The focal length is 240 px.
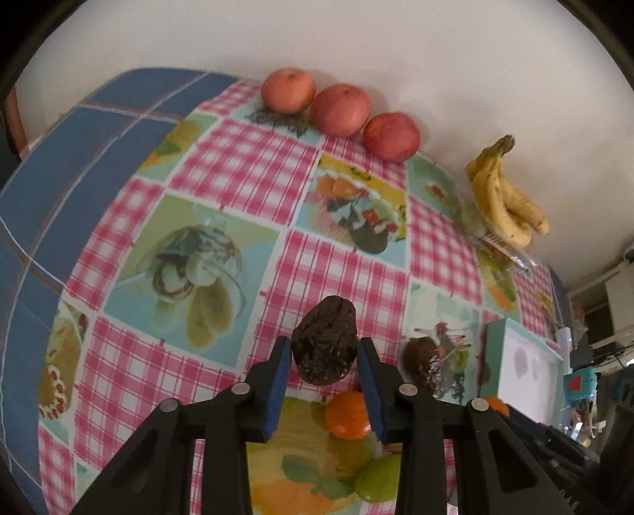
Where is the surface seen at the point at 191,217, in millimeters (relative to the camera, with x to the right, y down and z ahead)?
(-107, -51, 176)

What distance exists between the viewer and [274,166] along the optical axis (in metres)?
0.221

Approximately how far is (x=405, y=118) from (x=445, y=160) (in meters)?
0.146

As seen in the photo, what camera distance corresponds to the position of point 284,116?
26.5cm

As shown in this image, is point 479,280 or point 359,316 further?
point 479,280

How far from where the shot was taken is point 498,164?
229mm

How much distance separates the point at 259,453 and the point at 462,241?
0.331m

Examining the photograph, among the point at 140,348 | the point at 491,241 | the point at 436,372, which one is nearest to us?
the point at 140,348

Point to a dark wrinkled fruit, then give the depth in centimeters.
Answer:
[323, 342], 11.8 centimeters

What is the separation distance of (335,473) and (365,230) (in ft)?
0.709

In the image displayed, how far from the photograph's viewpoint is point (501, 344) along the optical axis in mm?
208

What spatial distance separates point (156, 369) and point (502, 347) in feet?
1.048

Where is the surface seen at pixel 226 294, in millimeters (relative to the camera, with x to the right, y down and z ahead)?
(-69, 12, 167)

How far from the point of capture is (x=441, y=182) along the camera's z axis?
0.336 m

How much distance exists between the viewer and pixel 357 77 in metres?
0.269

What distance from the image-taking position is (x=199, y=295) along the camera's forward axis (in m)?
0.160

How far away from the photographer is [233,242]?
7.18 inches

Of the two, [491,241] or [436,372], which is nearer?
[436,372]
